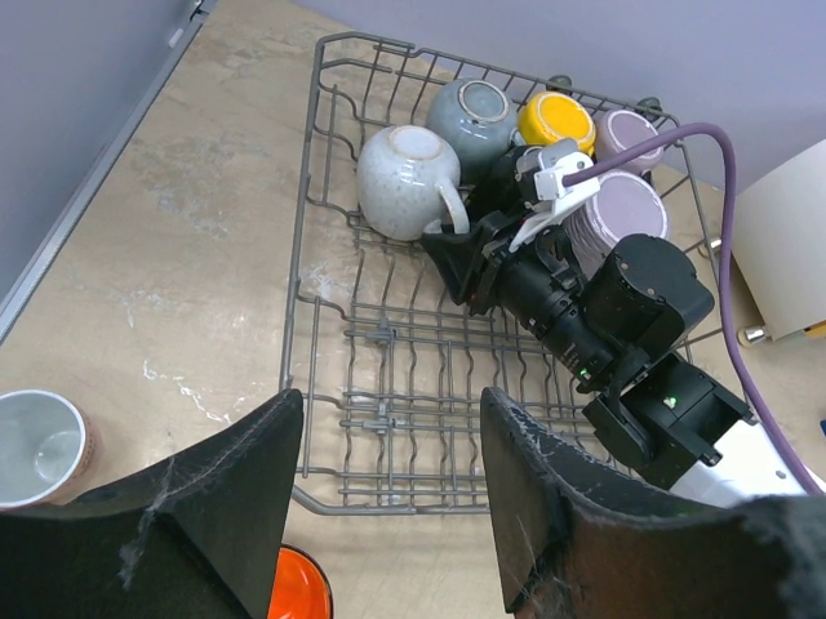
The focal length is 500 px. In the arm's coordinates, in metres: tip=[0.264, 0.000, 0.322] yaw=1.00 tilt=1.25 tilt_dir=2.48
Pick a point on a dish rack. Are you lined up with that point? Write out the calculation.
Dish rack: pixel (391, 364)
Where the gripper would land, going straight down: (304, 483)
Offset right in the picture: about 0.071 m
Offset up in the picture: about 0.109 m
Picture right, in the arm's axes = (cos(yaw), sin(yaw)) = (cos(1.00), sin(1.00)) = (0.540, 0.841)
Picture up, in the arm's axes = (-sin(yaw), cos(yaw)) = (-0.841, 0.540)
Move = offset right * picture right + offset up * picture up = 0.071 * (0.540, 0.841) + 0.109 * (-0.841, 0.540) = (-0.053, 0.119) m
New position = tip + move = (0.264, 0.000) + (-0.053, 0.119) = (0.211, 0.119) m
Length of the move = sqrt((-0.053)^2 + 0.119^2) = 0.130 m
Lined up (within 0.02 m)? 0.130 >= 0.02, so no
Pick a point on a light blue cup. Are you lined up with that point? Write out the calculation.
Light blue cup: pixel (471, 112)
Where the gripper would land, going straight down: (304, 483)
Offset right in the picture: about 0.124 m
Offset up in the picture: about 0.342 m
Picture right, in the arm's axes = (cos(yaw), sin(yaw)) = (cos(1.00), sin(1.00)) = (0.540, 0.841)
Picture up, in the arm's axes = (-sin(yaw), cos(yaw)) = (-0.841, 0.540)
Move = offset right * picture right + offset up * picture up = 0.124 * (0.540, 0.841) + 0.342 * (-0.841, 0.540) = (-0.221, 0.289) m
New position = tip + move = (0.264, 0.000) + (-0.221, 0.289) = (0.043, 0.289) m
Length of the move = sqrt((-0.221)^2 + 0.289^2) = 0.364 m
Lined up (within 0.02 m)? 0.364 >= 0.02, so no
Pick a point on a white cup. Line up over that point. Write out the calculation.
White cup: pixel (408, 167)
Where the gripper would land, going straight down: (304, 483)
Offset right in the picture: about 0.060 m
Offset up in the picture: about 0.261 m
Picture right, in the arm's axes = (cos(yaw), sin(yaw)) = (cos(1.00), sin(1.00)) = (0.540, 0.841)
Picture up, in the arm's axes = (-sin(yaw), cos(yaw)) = (-0.841, 0.540)
Move = offset right * picture right + offset up * picture up = 0.060 * (0.540, 0.841) + 0.261 * (-0.841, 0.540) = (-0.187, 0.191) m
New position = tip + move = (0.264, 0.000) + (-0.187, 0.191) = (0.077, 0.191) m
Length of the move = sqrt((-0.187)^2 + 0.191^2) = 0.267 m
Lined up already (within 0.02 m)? 0.267 >= 0.02, so no
